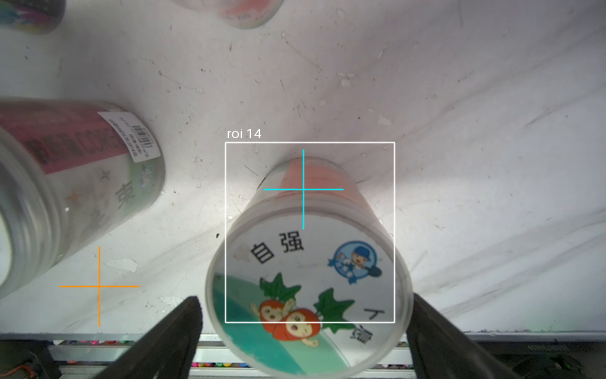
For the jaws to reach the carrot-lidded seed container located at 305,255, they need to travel 0.1 cm right, 3.3 cm up and 0.5 cm back.
